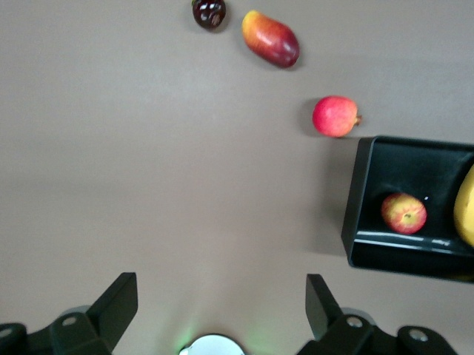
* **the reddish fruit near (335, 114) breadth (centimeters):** 8.3
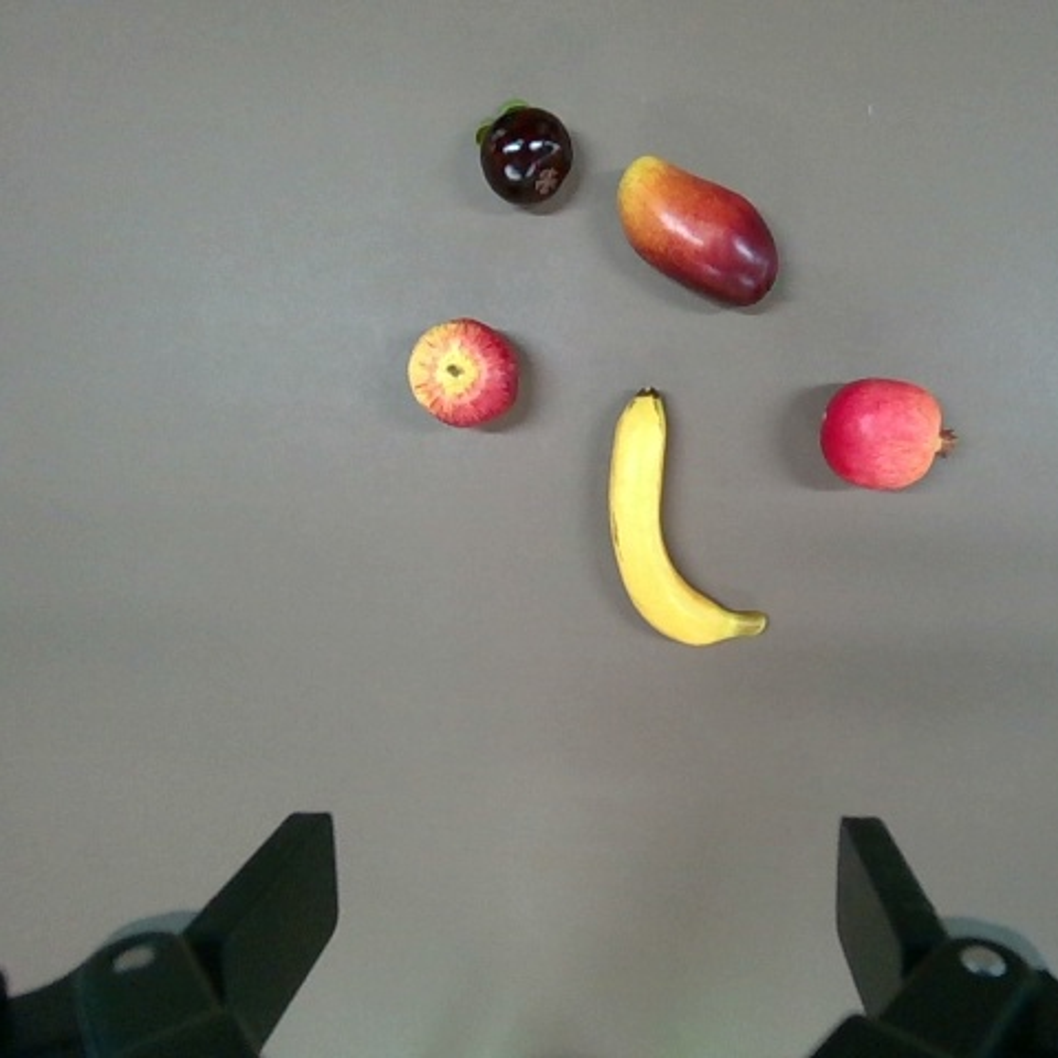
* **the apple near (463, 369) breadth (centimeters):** 6.9
